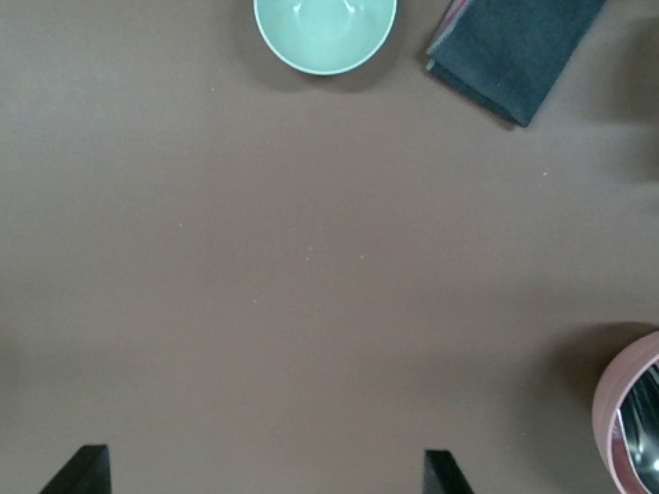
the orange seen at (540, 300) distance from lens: orange not found
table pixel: (275, 280)
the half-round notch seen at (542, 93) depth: half-round notch not visible
